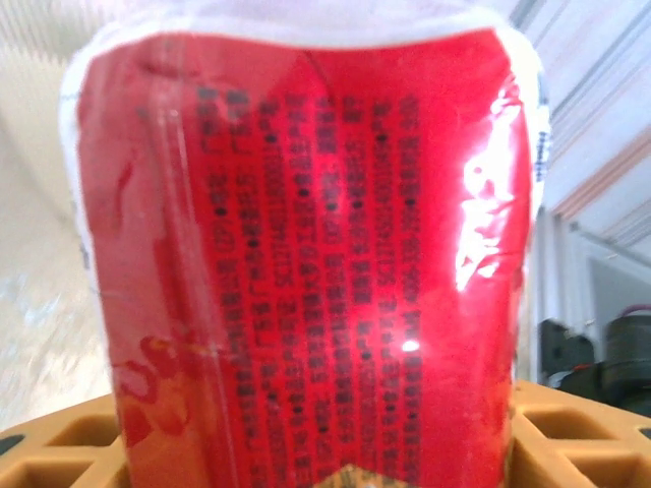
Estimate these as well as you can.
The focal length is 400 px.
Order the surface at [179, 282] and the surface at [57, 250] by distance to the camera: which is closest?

The surface at [179, 282]

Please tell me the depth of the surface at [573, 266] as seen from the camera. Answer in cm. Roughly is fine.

56 centimeters

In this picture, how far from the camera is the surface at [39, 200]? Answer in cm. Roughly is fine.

40 centimeters

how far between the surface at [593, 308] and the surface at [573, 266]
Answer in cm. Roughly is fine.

6 centimeters

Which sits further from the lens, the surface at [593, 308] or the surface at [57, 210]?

The surface at [593, 308]

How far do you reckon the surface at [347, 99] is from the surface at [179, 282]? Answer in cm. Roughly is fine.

3 centimeters

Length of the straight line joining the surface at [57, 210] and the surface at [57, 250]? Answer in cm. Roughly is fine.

5 centimeters

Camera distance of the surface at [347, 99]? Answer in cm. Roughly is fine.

5 centimeters

